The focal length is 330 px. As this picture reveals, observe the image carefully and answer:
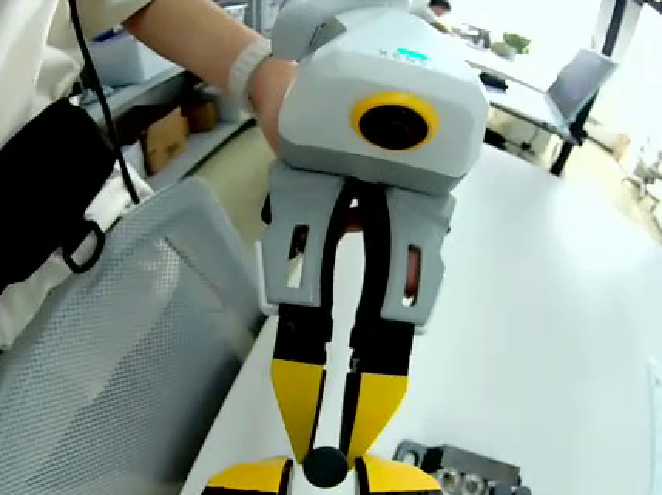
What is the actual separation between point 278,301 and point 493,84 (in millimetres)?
918

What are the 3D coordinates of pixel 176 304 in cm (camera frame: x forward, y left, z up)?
(27.9, 14.4, -5.0)

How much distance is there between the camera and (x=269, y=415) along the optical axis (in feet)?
0.860

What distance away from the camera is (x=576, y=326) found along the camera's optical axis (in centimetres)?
36.3

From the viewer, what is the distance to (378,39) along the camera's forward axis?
0.087 metres

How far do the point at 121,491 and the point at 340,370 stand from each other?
0.802ft

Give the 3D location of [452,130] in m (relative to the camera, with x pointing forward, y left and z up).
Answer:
(0.098, -0.040, 0.040)

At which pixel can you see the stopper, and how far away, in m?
(326,464), 0.108 m

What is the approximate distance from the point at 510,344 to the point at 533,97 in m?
0.826

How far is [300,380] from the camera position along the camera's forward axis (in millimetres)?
125

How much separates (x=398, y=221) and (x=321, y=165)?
0.134 feet

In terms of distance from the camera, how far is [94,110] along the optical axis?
936 millimetres

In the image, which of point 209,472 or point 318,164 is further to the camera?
point 209,472

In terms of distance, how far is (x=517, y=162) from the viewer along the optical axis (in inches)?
26.26

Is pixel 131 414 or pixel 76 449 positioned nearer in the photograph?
pixel 76 449

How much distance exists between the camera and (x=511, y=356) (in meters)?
0.324

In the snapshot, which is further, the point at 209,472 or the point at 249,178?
the point at 249,178

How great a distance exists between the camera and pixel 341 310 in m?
0.348
